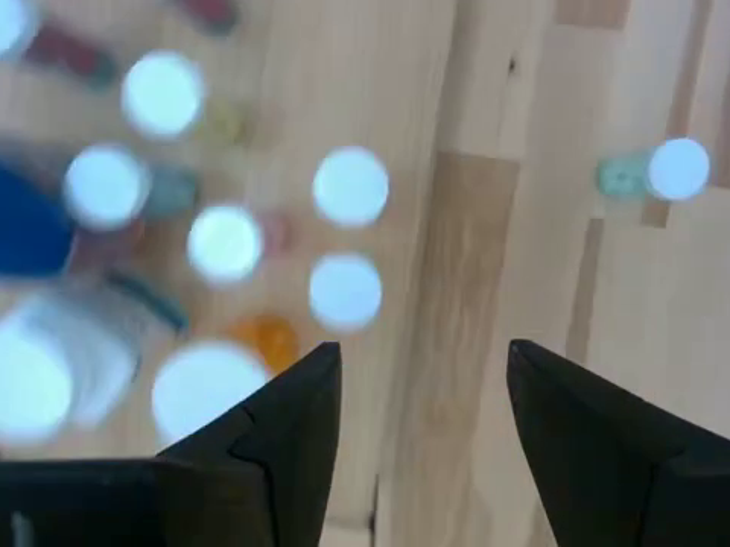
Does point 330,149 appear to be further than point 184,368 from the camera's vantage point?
Yes

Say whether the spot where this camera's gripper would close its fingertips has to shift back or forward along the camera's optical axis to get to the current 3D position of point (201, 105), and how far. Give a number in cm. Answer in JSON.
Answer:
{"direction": "forward", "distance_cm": 6.5}

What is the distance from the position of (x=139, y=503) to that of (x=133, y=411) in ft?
0.807

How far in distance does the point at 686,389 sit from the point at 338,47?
272 mm

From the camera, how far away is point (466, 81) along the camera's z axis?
26.6 centimetres

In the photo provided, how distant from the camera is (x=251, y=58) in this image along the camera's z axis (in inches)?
9.01

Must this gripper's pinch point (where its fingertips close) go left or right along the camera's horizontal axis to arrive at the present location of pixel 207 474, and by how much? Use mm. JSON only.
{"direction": "left", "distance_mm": 27}

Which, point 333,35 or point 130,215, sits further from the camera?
point 333,35

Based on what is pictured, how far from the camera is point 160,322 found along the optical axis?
22.1cm

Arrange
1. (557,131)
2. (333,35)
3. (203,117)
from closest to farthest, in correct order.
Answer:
(203,117), (333,35), (557,131)

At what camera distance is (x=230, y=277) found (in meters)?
0.179

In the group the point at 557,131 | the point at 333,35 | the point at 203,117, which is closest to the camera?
the point at 203,117

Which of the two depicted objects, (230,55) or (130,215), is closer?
(130,215)

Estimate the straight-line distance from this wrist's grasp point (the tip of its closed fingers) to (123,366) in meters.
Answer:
0.131

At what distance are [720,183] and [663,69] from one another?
7.1 cm

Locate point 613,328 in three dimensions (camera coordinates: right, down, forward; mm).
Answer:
(144, 32, 281)

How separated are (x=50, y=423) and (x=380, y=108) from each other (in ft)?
0.592

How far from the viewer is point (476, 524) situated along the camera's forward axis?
0.990 ft

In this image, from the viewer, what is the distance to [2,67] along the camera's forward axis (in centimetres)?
27.6

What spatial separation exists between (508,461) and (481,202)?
0.514 feet

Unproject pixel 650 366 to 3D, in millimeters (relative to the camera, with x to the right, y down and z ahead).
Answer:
(168, 55, 283)

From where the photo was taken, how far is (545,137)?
26.8 cm

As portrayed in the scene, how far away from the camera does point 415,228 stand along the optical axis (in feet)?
0.769

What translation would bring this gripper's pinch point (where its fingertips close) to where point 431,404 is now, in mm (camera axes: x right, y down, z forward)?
(26, 58, 183)

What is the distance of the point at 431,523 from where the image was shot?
0.303 meters

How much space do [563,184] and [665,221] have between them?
0.203 feet

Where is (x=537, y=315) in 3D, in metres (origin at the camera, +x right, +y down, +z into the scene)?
(0.100, 0.024, 0.282)
